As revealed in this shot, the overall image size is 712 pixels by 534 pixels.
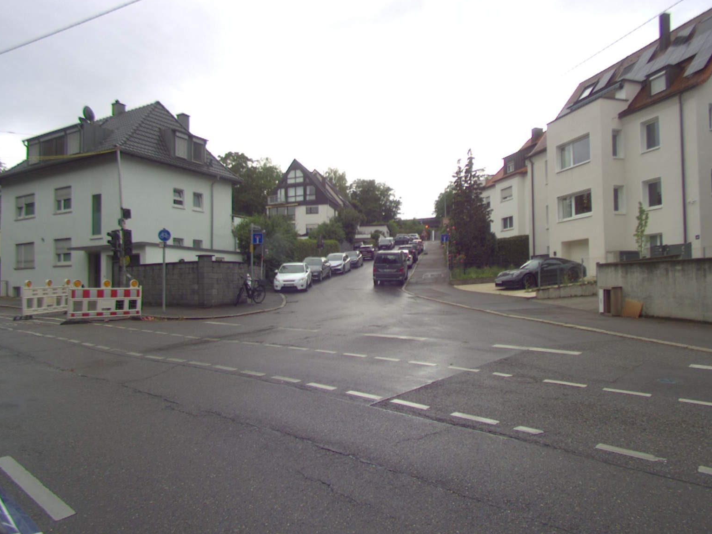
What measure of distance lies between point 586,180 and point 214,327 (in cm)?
2206

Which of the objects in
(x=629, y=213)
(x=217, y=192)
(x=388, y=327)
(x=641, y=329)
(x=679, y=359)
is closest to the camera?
(x=679, y=359)

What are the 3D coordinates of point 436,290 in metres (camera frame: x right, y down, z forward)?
(4.28, 1.21, 24.62)

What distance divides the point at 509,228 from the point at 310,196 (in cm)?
3296

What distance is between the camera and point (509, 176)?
44281 mm

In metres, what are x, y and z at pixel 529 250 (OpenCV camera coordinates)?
(12.85, -1.21, 34.30)

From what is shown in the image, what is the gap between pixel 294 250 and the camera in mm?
30559

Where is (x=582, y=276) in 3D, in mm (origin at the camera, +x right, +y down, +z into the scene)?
(9916, 378, 20174)

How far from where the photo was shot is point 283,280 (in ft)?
80.0

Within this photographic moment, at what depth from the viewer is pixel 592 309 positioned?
48.3 feet

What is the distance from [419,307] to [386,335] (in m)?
6.87

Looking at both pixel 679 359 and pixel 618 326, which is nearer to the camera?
pixel 679 359

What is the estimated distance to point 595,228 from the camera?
25.2 metres

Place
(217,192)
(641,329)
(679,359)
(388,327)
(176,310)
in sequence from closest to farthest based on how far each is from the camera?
(679,359) → (641,329) → (388,327) → (176,310) → (217,192)

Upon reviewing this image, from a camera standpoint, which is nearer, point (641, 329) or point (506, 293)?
point (641, 329)

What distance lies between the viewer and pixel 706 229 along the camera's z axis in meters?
21.0

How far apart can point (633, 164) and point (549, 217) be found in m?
5.58

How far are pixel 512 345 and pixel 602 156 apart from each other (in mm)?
20585

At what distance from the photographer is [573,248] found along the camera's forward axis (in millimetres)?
27709

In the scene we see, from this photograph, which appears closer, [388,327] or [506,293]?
[388,327]

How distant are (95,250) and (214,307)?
421 inches

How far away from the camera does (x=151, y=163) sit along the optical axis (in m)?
25.7

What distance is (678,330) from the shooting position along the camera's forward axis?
9.70 metres
